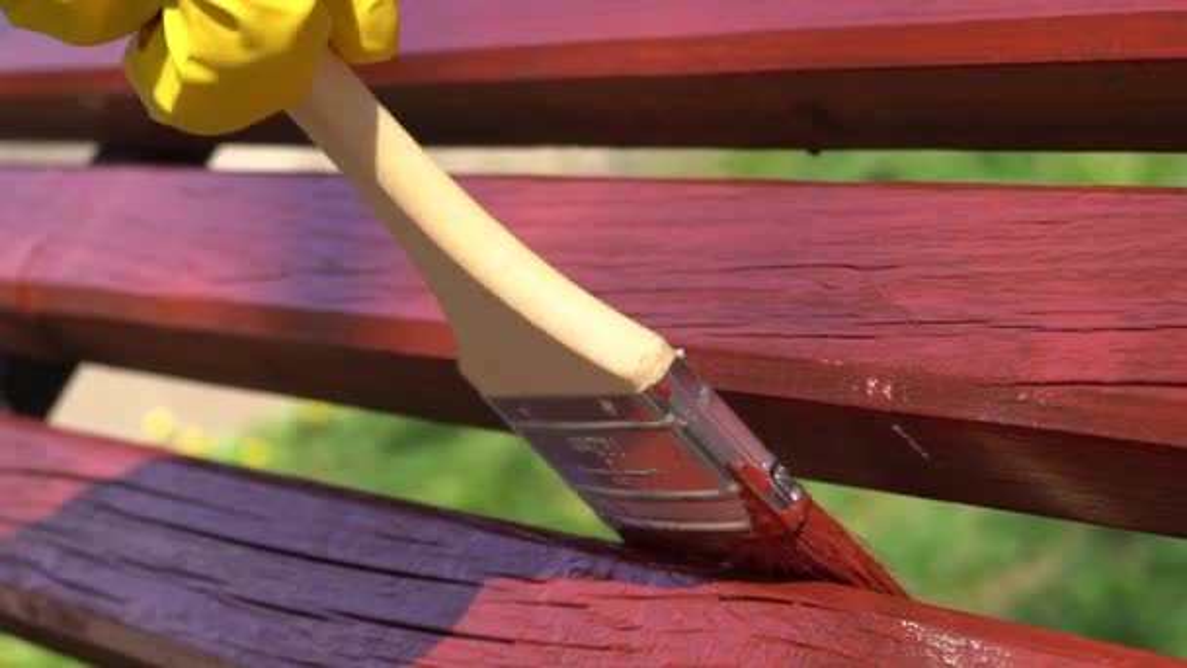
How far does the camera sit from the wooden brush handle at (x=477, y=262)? I'd estimate 49.3 centimeters.
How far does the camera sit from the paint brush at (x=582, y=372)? I'd estimate 49.4 centimeters.
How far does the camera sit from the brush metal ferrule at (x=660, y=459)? I'd estimate 49.8 centimeters.
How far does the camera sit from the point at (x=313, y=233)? I'd estimate 66.0 centimeters.
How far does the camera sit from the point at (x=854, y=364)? I'd estimate 51.2 centimeters.
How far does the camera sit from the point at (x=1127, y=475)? I'd estimate 48.2 centimeters.
